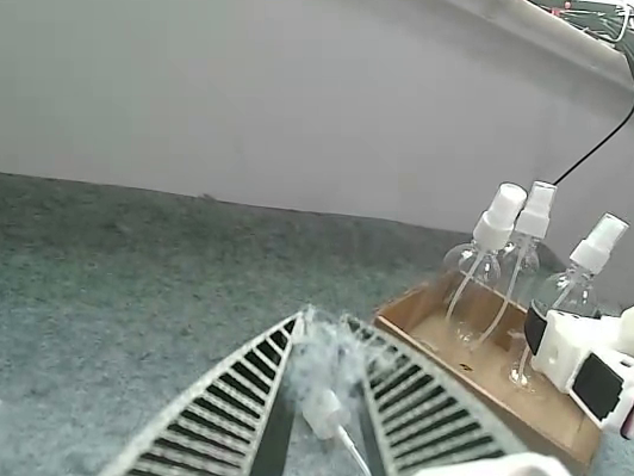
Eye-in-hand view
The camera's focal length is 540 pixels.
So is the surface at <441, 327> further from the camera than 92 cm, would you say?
Nope
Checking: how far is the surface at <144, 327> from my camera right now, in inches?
12.9
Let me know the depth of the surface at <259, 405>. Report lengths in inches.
4.0
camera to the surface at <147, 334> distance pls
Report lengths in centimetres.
32.4
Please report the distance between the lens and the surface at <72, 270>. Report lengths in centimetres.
35.2
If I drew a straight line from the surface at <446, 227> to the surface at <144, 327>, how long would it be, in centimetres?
42.6
